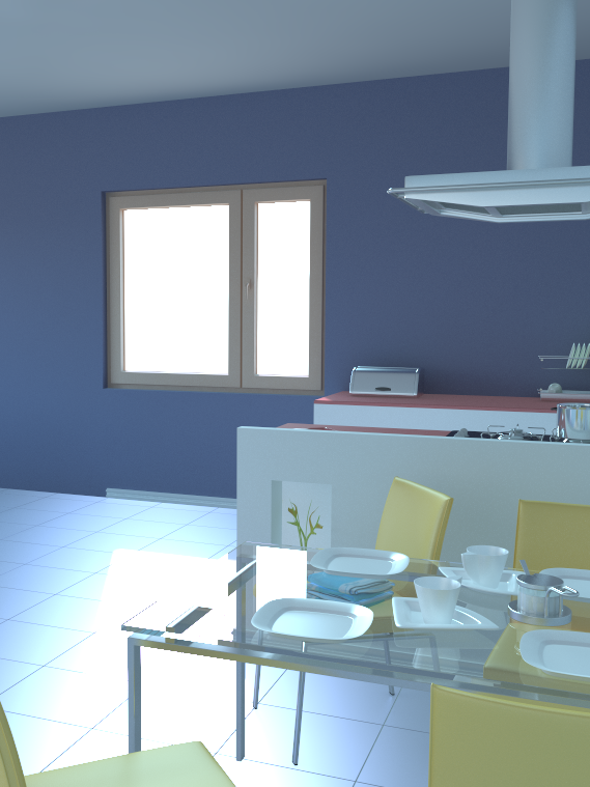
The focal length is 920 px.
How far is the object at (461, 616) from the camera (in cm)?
184.0
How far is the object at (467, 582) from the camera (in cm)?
205.9
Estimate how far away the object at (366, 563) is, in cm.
222.1
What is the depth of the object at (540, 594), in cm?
187.0
